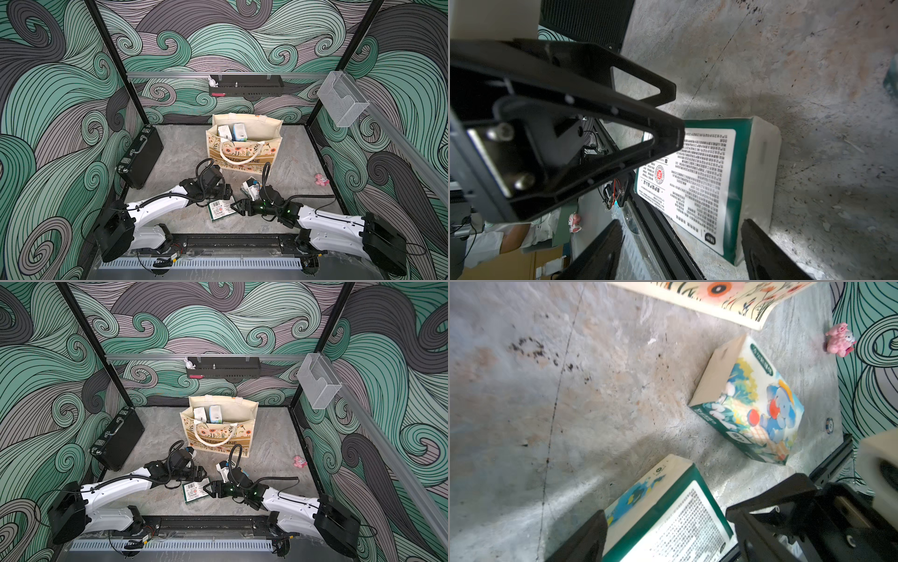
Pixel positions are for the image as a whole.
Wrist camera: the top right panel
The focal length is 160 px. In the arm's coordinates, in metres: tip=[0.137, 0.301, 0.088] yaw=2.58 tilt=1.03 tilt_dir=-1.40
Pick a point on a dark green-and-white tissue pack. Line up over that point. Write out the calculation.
Dark green-and-white tissue pack: pixel (716, 178)
Spot straight below the gripper: (711, 219)
Gap right in the picture ~ 0.008 m
Gap up in the picture ~ 0.027 m
Picture right, in the arm's axes = (cos(yaw), sin(yaw)) = (cos(2.58), sin(2.58)) = (-0.846, 0.533)
Picture up, in the arm's axes = (-sin(yaw), cos(yaw)) = (-0.533, -0.846)
Move = gap right * picture right + gap up * picture up = 0.008 * (-0.846, 0.533) + 0.027 * (-0.533, -0.846) = (-0.021, -0.019) m
Target = tip + move = (0.137, 0.301) + (-0.021, -0.019) = (0.116, 0.282) m
Distance to move = sqrt((-0.021)**2 + (-0.019)**2) = 0.028 m
Already lined up (within 0.02 m)? 0.028 >= 0.02, so no
